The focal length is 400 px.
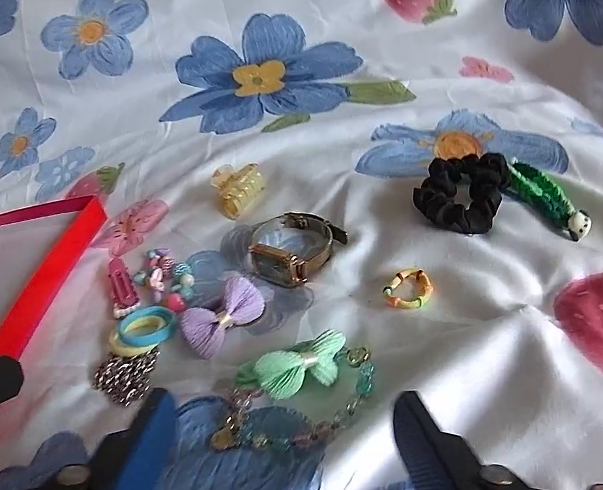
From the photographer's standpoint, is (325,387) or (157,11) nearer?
(325,387)

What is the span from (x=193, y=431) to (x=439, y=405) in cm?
11.2

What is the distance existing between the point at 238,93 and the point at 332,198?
1.022 feet

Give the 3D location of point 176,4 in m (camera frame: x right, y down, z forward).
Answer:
(-0.186, -0.381, 0.522)

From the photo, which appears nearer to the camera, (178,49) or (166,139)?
(166,139)

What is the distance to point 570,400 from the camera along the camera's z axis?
0.128m

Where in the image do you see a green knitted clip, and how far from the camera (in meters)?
(550, 198), 0.238 meters

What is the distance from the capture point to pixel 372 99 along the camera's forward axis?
1.444ft

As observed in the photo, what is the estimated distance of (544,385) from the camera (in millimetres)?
138

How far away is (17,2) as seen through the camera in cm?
45.5

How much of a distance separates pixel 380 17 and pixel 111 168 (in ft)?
1.446

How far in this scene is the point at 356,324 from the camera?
0.668ft

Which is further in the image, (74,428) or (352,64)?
(352,64)

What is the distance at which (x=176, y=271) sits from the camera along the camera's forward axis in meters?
0.268

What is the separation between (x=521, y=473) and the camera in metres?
0.120

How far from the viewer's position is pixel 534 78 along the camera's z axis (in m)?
0.465

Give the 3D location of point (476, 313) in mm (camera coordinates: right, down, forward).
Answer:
(90, 33, 190)

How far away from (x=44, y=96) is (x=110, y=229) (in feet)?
1.293
